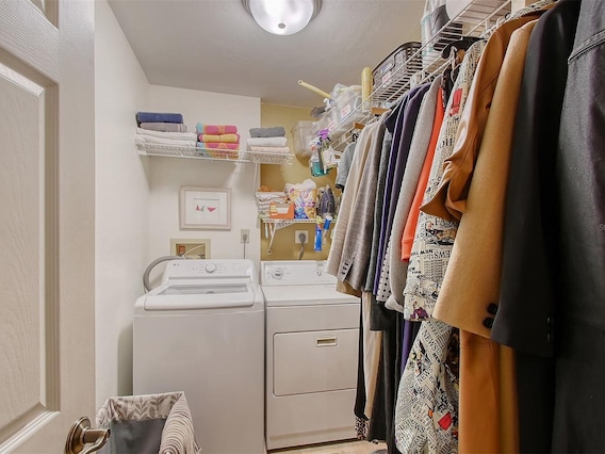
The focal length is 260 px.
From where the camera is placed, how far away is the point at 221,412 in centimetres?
141

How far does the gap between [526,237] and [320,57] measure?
1.74 metres

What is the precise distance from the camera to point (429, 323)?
567 millimetres

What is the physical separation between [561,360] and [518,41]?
1.83 feet

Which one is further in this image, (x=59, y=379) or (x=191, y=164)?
(x=191, y=164)

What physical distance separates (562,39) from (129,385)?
2.29m

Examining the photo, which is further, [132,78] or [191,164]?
[191,164]

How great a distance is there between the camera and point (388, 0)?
51.5 inches

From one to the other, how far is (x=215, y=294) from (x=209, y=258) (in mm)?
642

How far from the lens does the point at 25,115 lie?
1.38ft

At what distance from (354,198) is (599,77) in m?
0.66

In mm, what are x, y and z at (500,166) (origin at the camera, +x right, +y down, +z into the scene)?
(349, -106, 473)

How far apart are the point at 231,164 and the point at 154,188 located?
624mm

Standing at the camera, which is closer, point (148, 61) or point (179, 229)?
point (148, 61)

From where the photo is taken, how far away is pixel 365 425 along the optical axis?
1.03m

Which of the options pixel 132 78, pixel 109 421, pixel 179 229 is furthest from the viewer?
pixel 179 229

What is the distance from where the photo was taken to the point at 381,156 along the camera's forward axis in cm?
89

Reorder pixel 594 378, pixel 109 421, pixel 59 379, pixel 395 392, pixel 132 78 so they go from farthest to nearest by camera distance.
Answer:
pixel 132 78 > pixel 109 421 > pixel 395 392 > pixel 59 379 > pixel 594 378

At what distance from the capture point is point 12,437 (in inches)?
15.2

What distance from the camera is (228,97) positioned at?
84.9 inches

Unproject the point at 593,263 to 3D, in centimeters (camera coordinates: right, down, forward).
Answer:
(41, 5, 38)

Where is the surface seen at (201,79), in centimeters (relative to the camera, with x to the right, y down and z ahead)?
(-76, -111, 194)

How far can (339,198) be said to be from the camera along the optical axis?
2.20 metres
